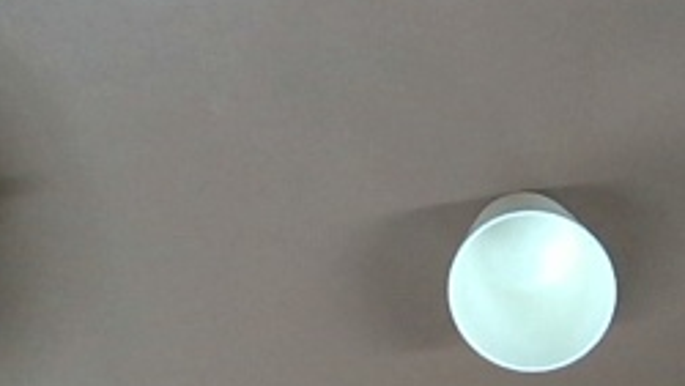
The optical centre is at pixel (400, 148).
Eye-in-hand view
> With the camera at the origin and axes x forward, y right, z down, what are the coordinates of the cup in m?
(0.501, 0.064, 0.062)
